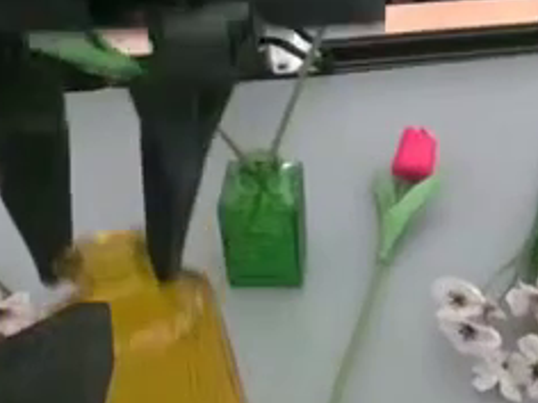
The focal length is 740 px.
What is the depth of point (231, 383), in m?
0.25
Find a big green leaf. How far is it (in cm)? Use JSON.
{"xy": [395, 217], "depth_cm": 52.8}
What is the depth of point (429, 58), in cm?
73.2
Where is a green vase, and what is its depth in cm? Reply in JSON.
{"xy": [263, 203], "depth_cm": 46.1}
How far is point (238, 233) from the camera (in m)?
0.47
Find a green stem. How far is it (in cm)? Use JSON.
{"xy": [381, 267], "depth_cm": 50.5}
